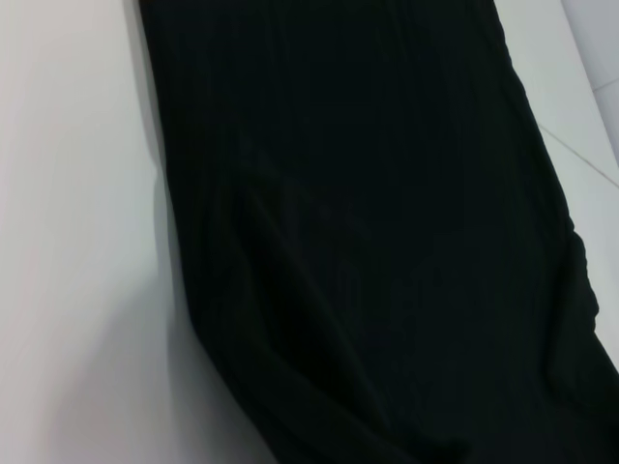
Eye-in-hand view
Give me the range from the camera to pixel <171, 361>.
Roughly 208 mm from the viewpoint.
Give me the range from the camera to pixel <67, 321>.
Roughly 186 mm from the viewpoint.
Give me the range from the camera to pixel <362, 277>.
Roughly 307 mm from the viewpoint.
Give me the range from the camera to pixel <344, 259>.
Roughly 300 mm from the viewpoint.
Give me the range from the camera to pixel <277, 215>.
Roughly 266 mm from the viewpoint.
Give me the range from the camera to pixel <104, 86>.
Roughly 228 mm from the viewpoint.
